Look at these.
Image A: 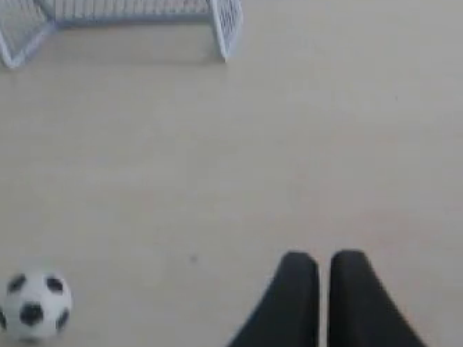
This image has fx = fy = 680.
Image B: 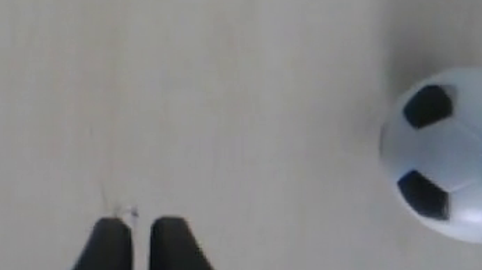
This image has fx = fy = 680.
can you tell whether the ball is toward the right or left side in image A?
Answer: left
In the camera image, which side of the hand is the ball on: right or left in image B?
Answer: right
